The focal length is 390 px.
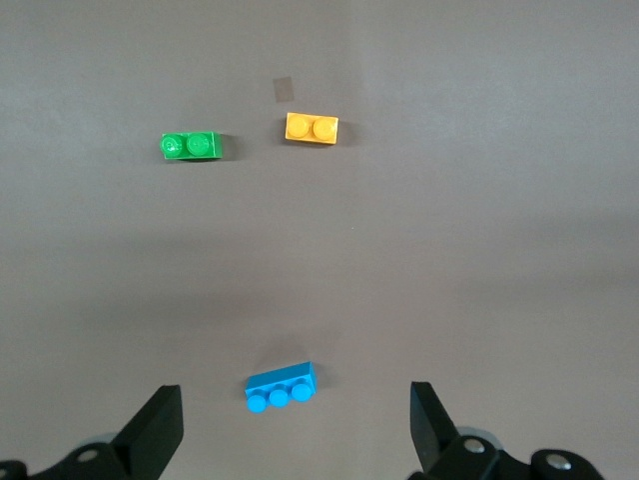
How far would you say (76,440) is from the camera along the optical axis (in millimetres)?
593

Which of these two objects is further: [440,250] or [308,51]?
[440,250]

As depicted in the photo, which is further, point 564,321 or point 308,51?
point 564,321

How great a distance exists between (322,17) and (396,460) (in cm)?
64.8

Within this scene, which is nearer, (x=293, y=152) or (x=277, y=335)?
(x=293, y=152)

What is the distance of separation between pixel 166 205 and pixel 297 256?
0.624 ft

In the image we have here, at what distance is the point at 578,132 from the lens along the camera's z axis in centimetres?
50.9

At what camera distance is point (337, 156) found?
1.683ft

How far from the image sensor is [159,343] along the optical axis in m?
0.562

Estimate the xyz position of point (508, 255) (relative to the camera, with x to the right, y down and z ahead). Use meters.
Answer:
(0.261, 0.016, 0.541)

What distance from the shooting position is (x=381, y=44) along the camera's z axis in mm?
486

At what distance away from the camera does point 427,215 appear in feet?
1.737

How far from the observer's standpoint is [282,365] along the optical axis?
0.572 m

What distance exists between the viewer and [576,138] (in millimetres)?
511

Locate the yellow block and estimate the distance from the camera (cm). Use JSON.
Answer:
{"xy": [313, 130], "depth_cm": 47.0}

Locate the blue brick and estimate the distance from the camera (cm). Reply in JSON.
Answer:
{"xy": [280, 385], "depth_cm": 53.7}

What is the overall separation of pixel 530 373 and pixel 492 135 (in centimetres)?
35.6

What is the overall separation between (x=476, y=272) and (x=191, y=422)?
482mm

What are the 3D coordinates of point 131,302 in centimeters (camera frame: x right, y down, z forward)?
(-27.3, 8.3, 54.9)
